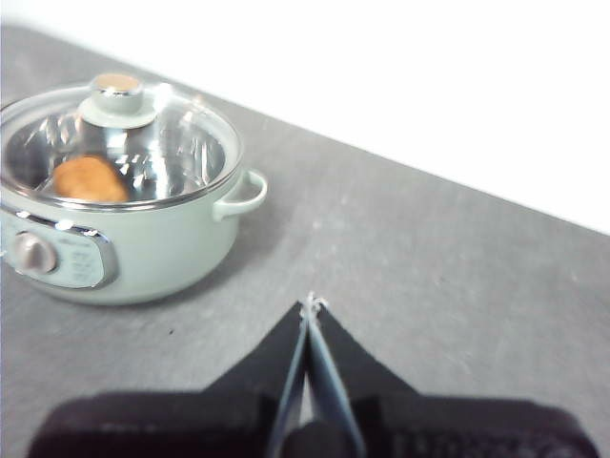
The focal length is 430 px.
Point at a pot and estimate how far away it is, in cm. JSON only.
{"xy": [123, 238], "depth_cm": 36.7}
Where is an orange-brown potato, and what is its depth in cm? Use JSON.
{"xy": [89, 178], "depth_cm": 42.2}
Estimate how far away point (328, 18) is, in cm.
69.9
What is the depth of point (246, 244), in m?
0.54
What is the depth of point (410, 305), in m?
0.51
